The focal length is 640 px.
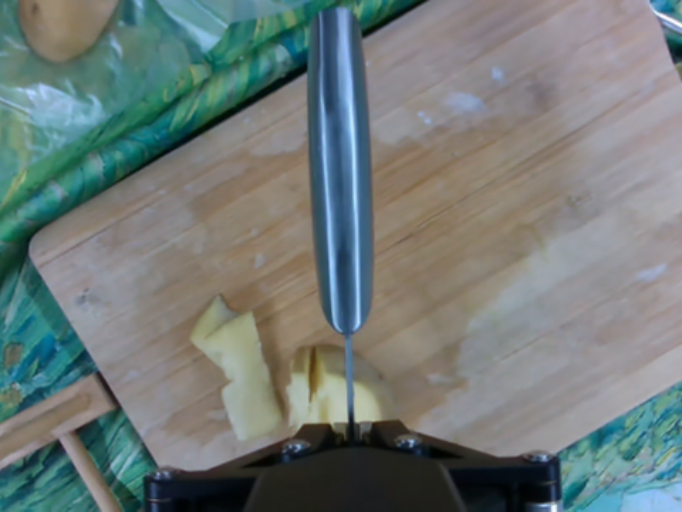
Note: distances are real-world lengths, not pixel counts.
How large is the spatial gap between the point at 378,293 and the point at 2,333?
7.96 inches

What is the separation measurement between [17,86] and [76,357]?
144mm

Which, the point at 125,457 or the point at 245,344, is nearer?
the point at 245,344

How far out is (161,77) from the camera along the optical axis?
334mm

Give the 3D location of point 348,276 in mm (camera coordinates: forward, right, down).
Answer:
(162, 2, 5)

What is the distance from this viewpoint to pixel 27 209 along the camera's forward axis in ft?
1.027

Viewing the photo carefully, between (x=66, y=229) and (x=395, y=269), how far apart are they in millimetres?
167

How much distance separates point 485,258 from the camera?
12.85 inches

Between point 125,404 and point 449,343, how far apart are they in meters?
0.169

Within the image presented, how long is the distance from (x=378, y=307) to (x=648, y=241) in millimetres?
142

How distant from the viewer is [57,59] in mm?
334

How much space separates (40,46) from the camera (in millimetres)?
332

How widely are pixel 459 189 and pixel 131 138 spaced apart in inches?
6.39

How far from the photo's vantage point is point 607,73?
0.320 metres

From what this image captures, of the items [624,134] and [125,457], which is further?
[125,457]

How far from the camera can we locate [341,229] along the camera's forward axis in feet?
0.522

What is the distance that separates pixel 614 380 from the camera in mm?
330

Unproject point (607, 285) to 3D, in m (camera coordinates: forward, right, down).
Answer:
(0.327, 0.137, 0.015)

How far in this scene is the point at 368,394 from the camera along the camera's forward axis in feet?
1.025

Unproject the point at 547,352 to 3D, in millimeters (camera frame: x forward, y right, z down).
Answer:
(328, 107, 50)
